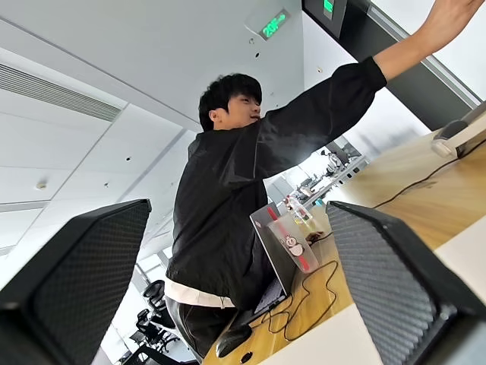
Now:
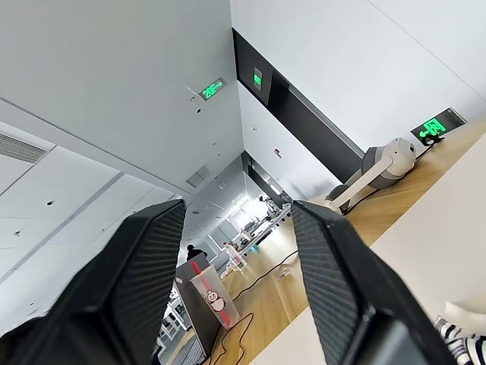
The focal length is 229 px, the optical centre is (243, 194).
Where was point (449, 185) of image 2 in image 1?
out of view
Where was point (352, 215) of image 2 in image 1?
[474, 157]
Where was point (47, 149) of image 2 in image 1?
[121, 107]
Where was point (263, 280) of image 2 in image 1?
hidden
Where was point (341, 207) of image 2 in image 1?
[458, 148]
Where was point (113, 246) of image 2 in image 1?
on the gripper
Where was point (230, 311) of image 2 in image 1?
[308, 257]
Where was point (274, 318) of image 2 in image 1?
hidden
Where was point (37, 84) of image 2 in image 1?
[106, 40]
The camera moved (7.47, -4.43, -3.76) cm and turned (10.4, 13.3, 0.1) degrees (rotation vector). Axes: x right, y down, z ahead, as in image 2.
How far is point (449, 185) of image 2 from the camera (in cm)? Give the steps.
Same point in image 1: out of view, so can't triangulate
Depth ≈ 39.0 cm
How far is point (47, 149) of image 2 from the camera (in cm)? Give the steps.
Same point in image 1: (121, 107)
Lens distortion: small
With the camera's turn undone = (121, 107) rotated by (-10.4, -13.3, -0.1) degrees = (51, 142)
Shift in y = 142 - 149 = -7 px, too small to triangulate
Depth ≈ 200.0 cm
